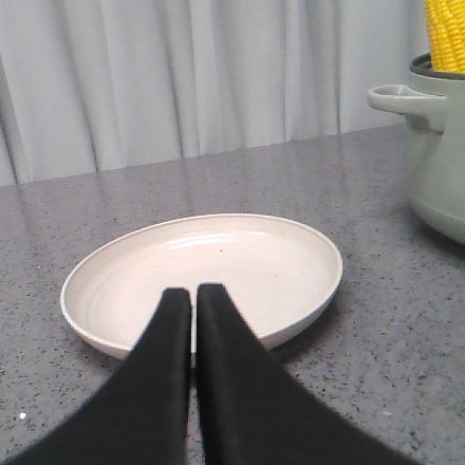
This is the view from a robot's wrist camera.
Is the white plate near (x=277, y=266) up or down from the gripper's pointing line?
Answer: down
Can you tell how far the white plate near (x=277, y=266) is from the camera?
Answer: 0.404 meters
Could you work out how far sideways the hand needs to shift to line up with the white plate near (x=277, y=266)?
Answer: 0.071 meters to the right
